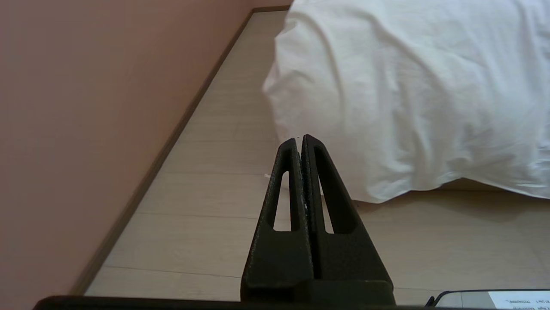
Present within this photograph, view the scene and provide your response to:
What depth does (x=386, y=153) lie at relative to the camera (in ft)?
2.218

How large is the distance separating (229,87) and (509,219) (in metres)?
1.372

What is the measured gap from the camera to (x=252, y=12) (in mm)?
2628

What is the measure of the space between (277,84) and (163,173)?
674mm

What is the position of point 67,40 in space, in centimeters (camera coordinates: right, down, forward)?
(-54.7, -30.6, 73.0)

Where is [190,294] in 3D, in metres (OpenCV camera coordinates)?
(-0.231, 0.367, 0.749)

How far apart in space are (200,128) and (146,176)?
14.24 inches

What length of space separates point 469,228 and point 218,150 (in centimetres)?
92.3

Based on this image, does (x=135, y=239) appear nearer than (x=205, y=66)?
Yes

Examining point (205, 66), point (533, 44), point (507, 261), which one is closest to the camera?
point (533, 44)

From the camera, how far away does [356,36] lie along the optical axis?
23.43 inches

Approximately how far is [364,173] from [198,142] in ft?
2.589

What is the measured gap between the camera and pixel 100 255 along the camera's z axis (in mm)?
834

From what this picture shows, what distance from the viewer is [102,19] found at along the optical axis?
849 mm

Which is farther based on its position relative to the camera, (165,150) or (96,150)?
(165,150)

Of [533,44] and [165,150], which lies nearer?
[533,44]

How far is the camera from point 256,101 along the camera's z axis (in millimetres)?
1455

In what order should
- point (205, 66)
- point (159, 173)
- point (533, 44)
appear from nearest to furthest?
point (533, 44) → point (159, 173) → point (205, 66)

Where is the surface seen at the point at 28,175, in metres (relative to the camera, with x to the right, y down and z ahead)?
(-0.563, 0.042, 0.632)

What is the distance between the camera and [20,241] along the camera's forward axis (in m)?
0.616

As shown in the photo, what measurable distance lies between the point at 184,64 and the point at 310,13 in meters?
0.911

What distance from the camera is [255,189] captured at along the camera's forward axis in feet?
3.316

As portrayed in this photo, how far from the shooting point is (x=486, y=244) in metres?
0.763
